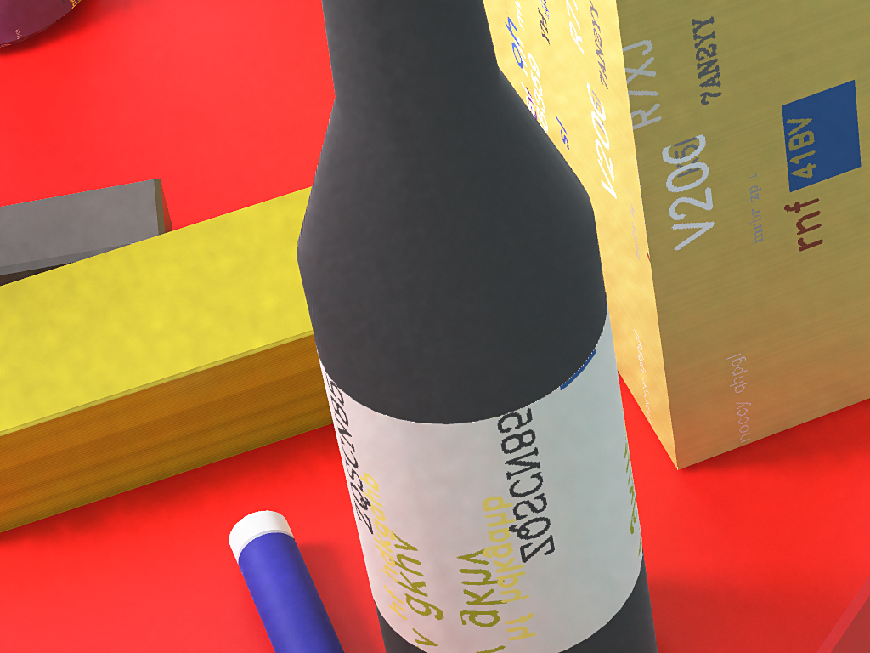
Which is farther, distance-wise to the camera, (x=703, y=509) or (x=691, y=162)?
(x=703, y=509)

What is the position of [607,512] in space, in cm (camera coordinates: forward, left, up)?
(76.4, -3.6, -3.9)

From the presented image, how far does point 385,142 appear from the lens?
2.274ft

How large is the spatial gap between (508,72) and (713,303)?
0.094 metres

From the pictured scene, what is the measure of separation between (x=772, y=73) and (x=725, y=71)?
12 millimetres

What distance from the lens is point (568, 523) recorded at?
2.475 ft

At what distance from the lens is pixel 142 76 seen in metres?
0.994

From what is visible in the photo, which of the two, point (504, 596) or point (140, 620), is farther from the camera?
point (140, 620)

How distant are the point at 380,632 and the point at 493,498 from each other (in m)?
0.110

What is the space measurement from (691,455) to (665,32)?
0.129m

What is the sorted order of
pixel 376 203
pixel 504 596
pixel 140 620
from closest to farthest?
pixel 376 203 < pixel 504 596 < pixel 140 620

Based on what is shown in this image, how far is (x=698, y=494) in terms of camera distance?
0.859 m

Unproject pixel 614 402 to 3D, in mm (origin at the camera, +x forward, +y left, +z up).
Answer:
(754, -37, -16)

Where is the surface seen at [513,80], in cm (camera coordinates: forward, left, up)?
(88.8, -1.9, 6.0)

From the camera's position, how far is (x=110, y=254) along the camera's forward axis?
89.7 centimetres

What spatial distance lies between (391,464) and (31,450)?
5.96 inches

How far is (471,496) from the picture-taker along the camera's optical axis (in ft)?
2.429

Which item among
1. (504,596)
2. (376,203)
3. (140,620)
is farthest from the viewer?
(140,620)

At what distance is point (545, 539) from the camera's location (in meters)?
0.754

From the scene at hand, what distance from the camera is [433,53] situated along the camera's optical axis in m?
0.679

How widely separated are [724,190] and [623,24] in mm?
59

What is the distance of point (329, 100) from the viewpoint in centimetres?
97.6

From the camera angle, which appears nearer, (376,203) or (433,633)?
(376,203)
